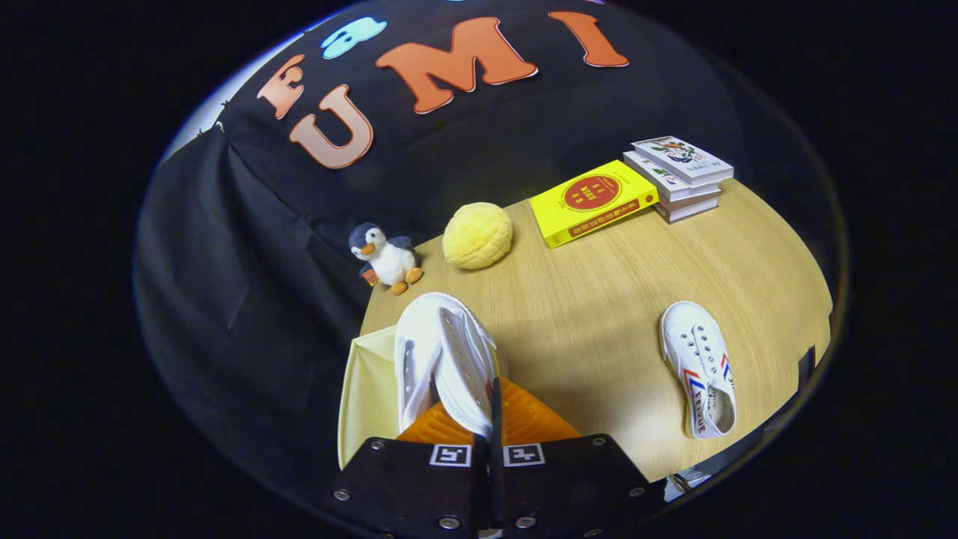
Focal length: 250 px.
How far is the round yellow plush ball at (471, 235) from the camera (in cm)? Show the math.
Physical span ≈ 14.2 cm
Opposite edges: (444, 235), (512, 235)
Apparent span = 512 - 444 = 68 px
Distance from the camera = focal length × physical span / apparent span = 250 × 14.2 / 68 = 52.2 cm
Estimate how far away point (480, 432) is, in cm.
8.5
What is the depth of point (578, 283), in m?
0.415
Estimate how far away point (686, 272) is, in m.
0.317
